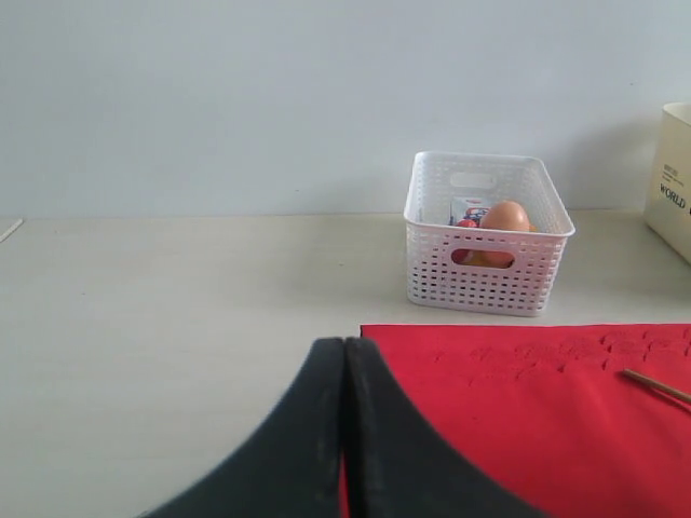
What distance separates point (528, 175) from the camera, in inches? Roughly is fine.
Approximately 24 inches.
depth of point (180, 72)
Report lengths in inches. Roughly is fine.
Roughly 24 inches.
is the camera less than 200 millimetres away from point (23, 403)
No
